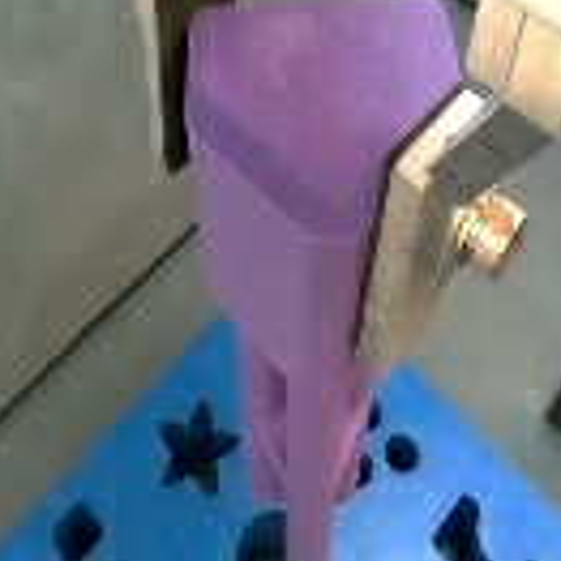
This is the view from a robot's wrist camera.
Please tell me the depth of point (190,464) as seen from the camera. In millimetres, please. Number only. 396
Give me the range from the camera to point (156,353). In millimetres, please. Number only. 449
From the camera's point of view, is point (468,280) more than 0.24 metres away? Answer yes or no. yes
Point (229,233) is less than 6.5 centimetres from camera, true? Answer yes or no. no
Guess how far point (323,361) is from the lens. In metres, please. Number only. 0.155
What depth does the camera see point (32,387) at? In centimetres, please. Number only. 43.4
